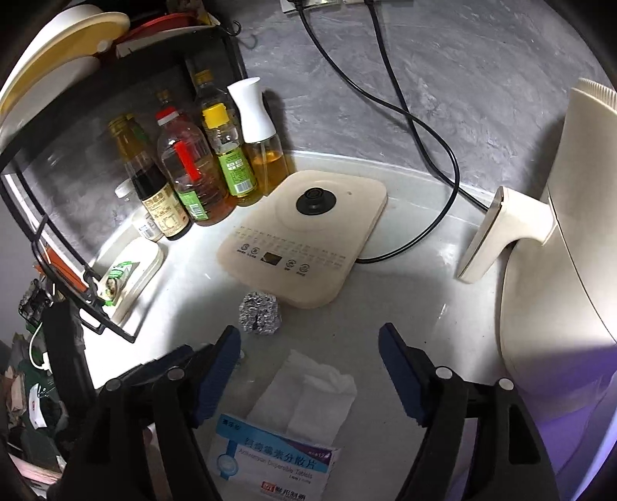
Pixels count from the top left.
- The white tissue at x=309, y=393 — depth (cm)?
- 19.8 cm
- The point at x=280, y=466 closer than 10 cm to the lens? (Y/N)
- N
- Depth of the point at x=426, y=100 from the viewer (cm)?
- 21.4 cm
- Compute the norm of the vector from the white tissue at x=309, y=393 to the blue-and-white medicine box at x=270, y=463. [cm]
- 7.7 cm
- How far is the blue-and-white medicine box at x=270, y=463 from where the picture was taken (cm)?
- 13.8 cm
